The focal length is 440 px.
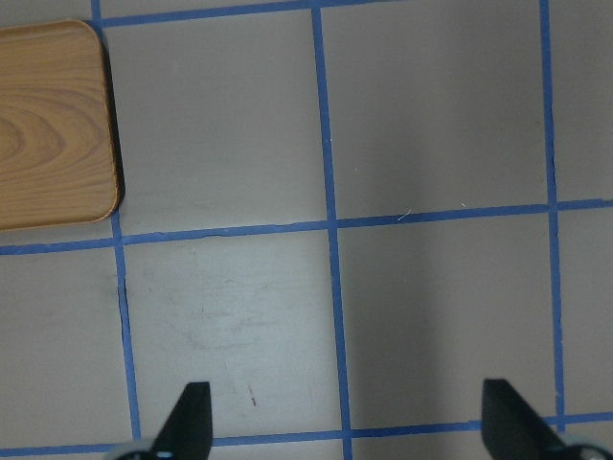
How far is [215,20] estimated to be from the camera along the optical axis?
0.482m

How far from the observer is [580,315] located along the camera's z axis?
1.604 ft

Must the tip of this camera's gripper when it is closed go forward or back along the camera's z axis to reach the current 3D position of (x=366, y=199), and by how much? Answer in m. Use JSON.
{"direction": "forward", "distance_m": 0.328}

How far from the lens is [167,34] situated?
48.4 centimetres

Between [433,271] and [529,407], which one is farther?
[433,271]

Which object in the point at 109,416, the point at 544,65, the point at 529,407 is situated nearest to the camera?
the point at 529,407

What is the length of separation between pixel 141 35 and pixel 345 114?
240 millimetres

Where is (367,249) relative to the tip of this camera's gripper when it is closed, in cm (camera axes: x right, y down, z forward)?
(5.1, -3.6, 33.1)

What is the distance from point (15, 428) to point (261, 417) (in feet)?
0.947

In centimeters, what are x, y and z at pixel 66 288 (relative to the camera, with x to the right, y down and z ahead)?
(-27.8, 6.8, 50.3)

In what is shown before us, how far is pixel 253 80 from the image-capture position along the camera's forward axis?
0.485 m

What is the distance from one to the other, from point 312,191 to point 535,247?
0.253 meters

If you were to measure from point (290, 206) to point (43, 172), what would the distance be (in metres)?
0.279

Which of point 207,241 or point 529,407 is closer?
point 529,407

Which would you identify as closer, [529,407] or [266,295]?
[529,407]

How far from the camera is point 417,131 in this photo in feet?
1.584

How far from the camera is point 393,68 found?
0.480m

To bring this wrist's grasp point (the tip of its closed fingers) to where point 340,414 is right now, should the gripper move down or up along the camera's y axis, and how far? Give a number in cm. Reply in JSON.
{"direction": "down", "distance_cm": 15.2}

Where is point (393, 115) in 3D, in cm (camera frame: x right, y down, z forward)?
(9.0, -12.4, 48.3)

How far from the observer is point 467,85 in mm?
479

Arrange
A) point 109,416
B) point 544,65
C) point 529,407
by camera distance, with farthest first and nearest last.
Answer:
point 109,416
point 544,65
point 529,407

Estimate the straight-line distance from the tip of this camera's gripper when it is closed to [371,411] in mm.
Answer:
376

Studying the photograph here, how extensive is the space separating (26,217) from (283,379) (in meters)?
0.343

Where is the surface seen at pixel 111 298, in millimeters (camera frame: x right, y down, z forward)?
(-226, 79, 502)

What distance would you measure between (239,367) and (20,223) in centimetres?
29.6

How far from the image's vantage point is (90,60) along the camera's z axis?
0.484m

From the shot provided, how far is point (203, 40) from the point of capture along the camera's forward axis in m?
0.484
